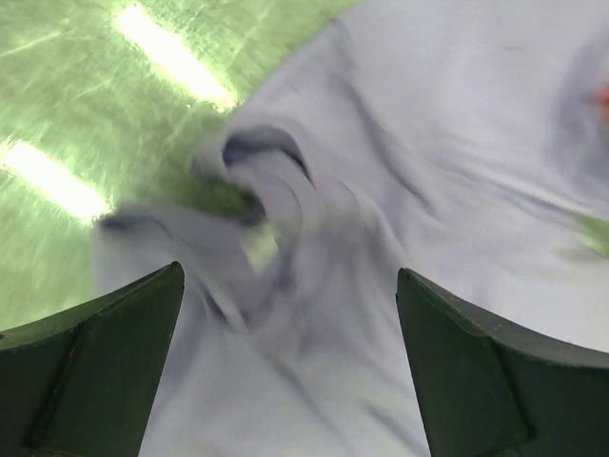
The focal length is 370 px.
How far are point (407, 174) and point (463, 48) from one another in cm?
7.6

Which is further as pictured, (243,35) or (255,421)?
(255,421)

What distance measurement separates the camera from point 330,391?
0.810ft

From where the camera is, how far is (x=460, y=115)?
0.714ft

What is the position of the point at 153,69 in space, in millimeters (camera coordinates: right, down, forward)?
(-68, -73, 168)

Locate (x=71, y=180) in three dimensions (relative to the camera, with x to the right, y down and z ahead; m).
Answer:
(-0.107, -0.023, 0.171)

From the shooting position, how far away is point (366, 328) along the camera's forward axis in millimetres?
241

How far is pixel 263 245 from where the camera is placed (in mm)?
205

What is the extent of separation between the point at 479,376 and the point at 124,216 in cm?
16.6

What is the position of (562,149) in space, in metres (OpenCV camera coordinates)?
(0.173, -0.054, 0.245)

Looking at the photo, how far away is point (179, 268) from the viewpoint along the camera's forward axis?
0.148 m

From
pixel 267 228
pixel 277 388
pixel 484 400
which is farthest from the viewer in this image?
pixel 277 388

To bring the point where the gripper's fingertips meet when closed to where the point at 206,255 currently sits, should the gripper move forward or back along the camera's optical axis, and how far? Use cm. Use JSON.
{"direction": "forward", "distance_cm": 4.9}

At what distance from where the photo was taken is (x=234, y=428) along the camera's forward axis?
23.4cm

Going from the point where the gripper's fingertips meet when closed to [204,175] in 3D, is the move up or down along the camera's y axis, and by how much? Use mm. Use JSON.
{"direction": "up", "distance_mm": 45}

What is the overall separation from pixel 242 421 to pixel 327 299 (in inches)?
3.75

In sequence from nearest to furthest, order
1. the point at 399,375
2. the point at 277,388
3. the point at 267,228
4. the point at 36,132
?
1. the point at 36,132
2. the point at 267,228
3. the point at 277,388
4. the point at 399,375

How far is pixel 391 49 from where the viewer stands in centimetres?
19.6

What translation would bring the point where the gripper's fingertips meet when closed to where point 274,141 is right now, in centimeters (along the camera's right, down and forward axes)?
(-0.9, -6.3, 4.1)

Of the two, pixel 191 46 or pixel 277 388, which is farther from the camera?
pixel 277 388

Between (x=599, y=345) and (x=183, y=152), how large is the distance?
1.200 ft

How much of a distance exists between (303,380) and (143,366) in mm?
143

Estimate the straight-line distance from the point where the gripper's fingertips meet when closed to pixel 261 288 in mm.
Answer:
67

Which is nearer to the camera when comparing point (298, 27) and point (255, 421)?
point (298, 27)

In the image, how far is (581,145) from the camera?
0.238 m

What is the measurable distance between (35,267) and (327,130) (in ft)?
0.522

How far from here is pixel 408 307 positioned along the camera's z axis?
0.132m
